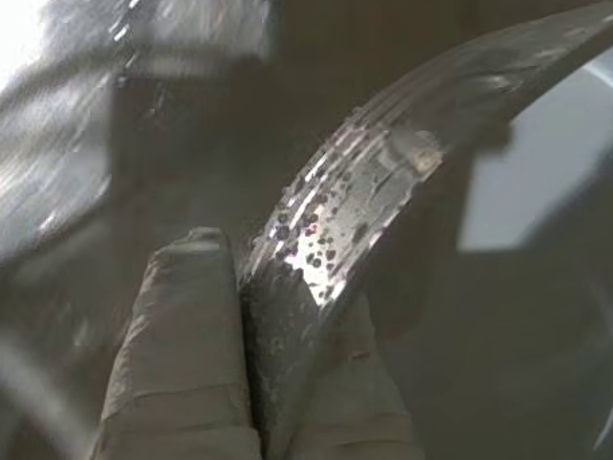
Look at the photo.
In camera coordinates, the spot at (36, 16) has a depth of 29 cm.
The spot at (63, 210) lies at a distance from the spot at (118, 89) of about 5 cm.
The direct distance between the spot at (61, 304) and the spot at (36, 16) works out to 10 cm.
The z-distance from the camera to the spot at (92, 120) is 30 cm.
In this image, the depth of the spot at (265, 145) is roughly 32 cm.
Measured from the camera, the spot at (63, 210) is 31 cm away.
